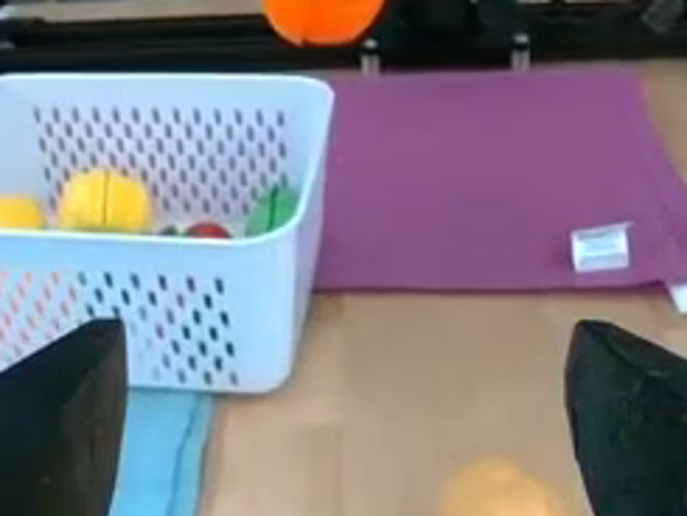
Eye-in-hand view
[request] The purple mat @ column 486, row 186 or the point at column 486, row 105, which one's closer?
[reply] purple mat @ column 486, row 186
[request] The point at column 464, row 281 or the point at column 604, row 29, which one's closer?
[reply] point at column 464, row 281
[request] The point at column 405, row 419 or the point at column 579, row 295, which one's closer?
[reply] point at column 405, row 419
